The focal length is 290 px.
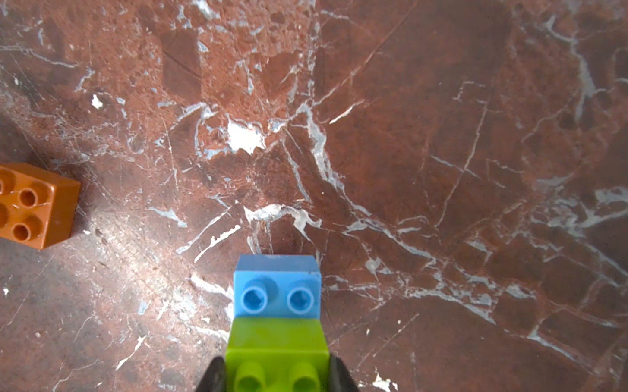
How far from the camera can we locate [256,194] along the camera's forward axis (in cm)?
15.6

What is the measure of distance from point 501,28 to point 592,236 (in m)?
0.119

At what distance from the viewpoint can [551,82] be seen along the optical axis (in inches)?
6.76

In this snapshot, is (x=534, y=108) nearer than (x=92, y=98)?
No

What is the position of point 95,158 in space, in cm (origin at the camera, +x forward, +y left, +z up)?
(14.1, 11.7, 1.9)

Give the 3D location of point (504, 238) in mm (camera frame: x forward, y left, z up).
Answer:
(179, -104, -23)

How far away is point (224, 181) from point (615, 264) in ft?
0.739

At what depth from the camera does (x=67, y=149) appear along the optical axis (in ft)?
0.454

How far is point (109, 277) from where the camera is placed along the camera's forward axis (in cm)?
14.9

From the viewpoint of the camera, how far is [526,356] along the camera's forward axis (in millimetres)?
191

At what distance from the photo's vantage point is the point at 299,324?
10.1 cm

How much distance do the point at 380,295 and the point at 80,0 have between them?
8.42 inches

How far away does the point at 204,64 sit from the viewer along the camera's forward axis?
144 mm

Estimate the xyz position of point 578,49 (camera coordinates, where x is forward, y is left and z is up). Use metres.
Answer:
(0.172, -0.133, 0.069)

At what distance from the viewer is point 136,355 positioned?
0.156m

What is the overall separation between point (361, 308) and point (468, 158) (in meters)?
0.097

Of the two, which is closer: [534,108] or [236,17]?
[236,17]

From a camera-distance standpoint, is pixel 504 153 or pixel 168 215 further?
pixel 504 153

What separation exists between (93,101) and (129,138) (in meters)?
0.025

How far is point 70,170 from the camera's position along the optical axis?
0.140 m

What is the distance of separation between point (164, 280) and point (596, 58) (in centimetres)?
25.3
